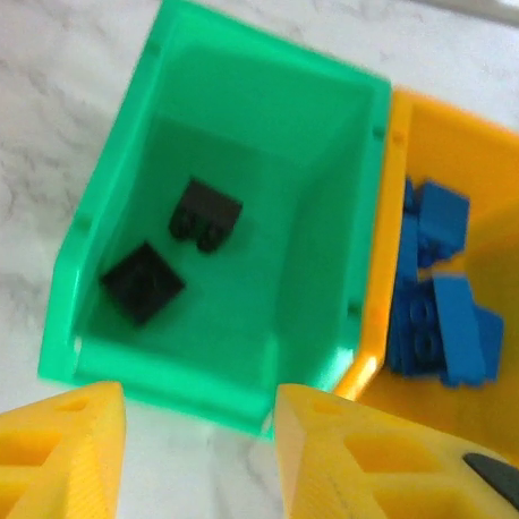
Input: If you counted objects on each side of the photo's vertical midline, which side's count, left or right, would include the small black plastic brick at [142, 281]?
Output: left
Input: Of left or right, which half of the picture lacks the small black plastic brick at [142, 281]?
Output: right
